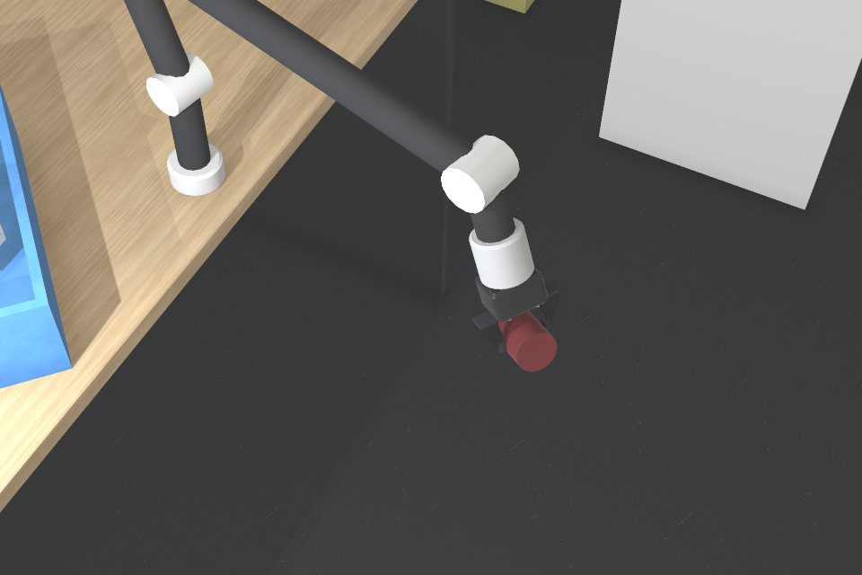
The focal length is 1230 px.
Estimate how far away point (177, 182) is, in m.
1.570
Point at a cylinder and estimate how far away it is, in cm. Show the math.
Location: (528, 341)
Opposite edges: (510, 321), (547, 364)
Size in pixels = sqrt((547 - 510)^2 + (364 - 321)^2) = 57 px
True size: about 6.1 cm
Distance from the camera = focal length * true size / size in pixels = 1230 * 6.1 / 57 = 131.6 cm
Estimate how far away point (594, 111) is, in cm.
294.8
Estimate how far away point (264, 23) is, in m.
1.275
